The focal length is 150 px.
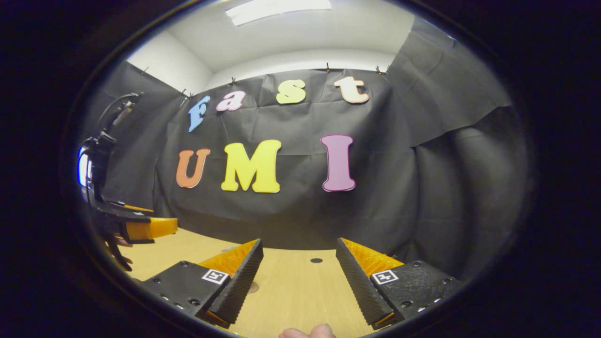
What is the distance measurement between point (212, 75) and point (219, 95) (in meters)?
1.514

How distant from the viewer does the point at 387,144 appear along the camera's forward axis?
0.676 meters

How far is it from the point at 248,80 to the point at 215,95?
1.188 feet

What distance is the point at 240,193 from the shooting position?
2.582 ft

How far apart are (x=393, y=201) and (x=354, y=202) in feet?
0.636

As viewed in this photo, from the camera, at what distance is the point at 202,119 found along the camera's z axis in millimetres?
1023

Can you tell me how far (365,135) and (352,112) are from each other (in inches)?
7.22

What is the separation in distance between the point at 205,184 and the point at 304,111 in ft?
2.688

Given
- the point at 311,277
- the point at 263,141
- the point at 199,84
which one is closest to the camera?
the point at 311,277

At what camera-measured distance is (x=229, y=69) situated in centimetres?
166.7

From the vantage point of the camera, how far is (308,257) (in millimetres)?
620

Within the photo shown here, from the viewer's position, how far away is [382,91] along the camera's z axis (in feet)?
2.422

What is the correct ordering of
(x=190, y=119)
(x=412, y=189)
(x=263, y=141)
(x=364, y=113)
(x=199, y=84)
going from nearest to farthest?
(x=412, y=189) → (x=364, y=113) → (x=263, y=141) → (x=190, y=119) → (x=199, y=84)

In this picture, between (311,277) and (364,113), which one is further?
(364,113)

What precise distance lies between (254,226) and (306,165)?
1.499 ft

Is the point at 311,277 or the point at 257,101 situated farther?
the point at 257,101

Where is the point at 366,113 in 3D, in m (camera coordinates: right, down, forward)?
(0.362, -0.374, 0.720)

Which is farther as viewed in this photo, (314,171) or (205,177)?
(205,177)

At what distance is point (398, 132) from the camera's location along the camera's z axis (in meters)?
0.672

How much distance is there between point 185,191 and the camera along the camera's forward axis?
2.800 feet

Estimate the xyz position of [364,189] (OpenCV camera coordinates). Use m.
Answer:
(0.292, 0.085, 0.661)

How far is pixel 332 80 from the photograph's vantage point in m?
0.883

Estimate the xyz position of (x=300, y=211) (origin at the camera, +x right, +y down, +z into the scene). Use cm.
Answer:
(-0.4, 20.7, 70.3)
